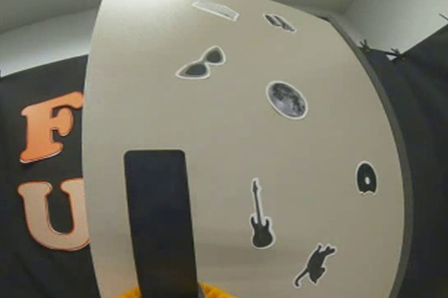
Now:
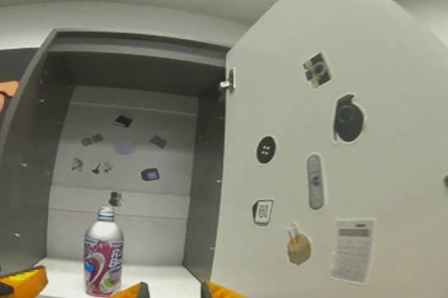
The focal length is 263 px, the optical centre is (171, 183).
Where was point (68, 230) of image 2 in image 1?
hidden
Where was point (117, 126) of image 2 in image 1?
hidden
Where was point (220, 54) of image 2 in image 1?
hidden
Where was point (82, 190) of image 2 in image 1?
hidden
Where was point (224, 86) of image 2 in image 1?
hidden
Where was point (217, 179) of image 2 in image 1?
hidden
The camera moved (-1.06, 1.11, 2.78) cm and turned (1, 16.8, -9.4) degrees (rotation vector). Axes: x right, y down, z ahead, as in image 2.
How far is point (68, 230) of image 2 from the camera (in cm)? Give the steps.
Match in image 1: hidden, so can't triangulate
Depth ~ 67.6 cm
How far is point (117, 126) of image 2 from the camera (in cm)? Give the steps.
Match in image 1: hidden, so can't triangulate
Depth ~ 72.7 cm
